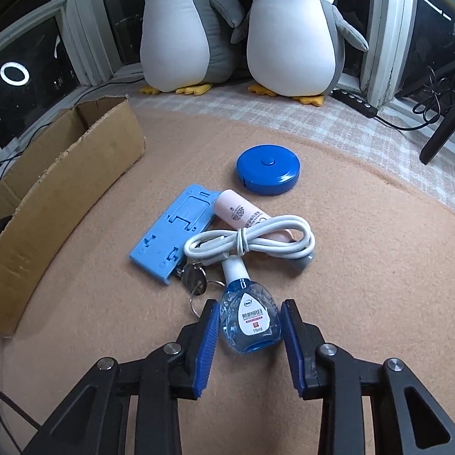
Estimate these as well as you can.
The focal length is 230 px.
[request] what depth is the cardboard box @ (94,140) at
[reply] 13.8 centimeters
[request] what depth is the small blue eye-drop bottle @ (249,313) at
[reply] 10.9 centimeters
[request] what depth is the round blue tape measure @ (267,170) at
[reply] 16.3 centimeters
